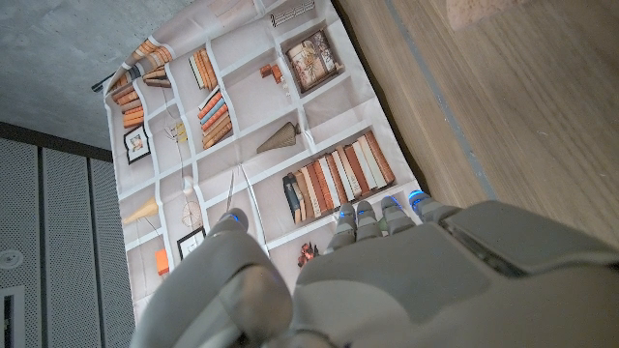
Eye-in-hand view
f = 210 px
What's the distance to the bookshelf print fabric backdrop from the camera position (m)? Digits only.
0.656
